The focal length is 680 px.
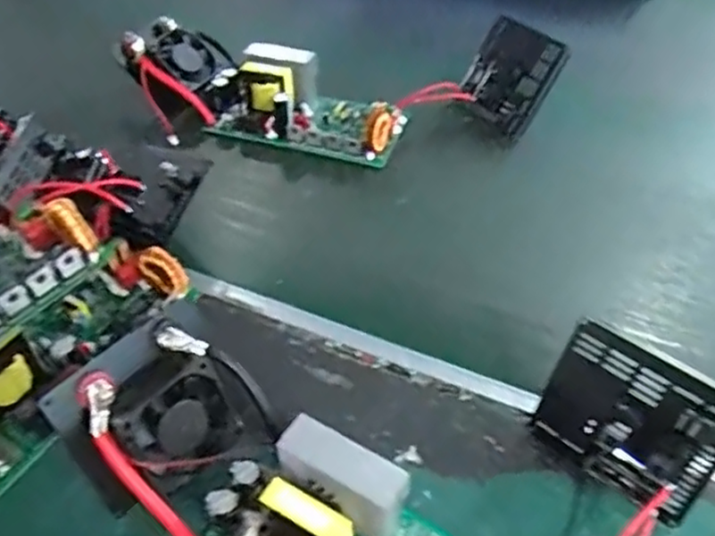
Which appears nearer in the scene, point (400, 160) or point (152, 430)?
point (152, 430)

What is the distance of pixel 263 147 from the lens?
638 millimetres

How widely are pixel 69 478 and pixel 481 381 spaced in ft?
0.887

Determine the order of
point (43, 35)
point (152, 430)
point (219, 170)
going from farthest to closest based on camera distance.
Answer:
point (43, 35) > point (219, 170) > point (152, 430)

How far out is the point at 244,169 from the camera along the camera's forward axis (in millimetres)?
629

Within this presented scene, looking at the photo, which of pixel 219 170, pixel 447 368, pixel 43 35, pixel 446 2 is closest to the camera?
pixel 447 368

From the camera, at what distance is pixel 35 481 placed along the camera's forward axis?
406 millimetres

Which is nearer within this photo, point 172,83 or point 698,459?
point 698,459

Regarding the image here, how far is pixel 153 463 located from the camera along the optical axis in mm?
365

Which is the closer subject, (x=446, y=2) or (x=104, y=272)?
(x=104, y=272)

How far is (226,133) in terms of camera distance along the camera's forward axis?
2.178 ft

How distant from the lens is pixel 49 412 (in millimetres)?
343

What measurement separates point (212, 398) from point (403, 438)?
4.85 inches

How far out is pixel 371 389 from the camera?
45.6 cm

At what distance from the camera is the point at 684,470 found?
0.373 metres

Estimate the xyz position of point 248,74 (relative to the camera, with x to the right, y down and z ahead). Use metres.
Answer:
(-0.107, -0.190, 0.663)

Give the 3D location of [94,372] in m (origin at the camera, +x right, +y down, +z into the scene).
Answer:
(-0.139, 0.055, 0.357)

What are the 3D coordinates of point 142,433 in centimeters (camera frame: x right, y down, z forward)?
(-11.4, 8.8, 36.0)

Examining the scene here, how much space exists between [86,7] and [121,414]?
0.989 m

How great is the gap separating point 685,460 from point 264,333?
0.910 feet

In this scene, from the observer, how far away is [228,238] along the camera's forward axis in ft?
2.057

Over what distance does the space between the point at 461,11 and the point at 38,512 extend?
0.812 meters

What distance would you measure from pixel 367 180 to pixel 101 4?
764mm
